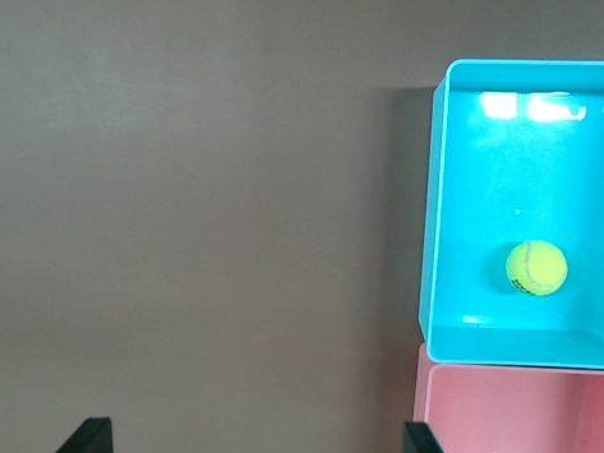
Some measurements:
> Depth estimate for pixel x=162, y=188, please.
64.2 cm
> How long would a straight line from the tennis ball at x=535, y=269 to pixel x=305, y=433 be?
37.0 cm
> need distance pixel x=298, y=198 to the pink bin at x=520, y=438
44.5 cm
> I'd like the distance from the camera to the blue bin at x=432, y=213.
58.4 cm
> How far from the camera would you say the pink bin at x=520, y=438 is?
66.0 cm
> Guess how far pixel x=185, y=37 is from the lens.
62.1 cm
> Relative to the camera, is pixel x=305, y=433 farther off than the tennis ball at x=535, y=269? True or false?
true
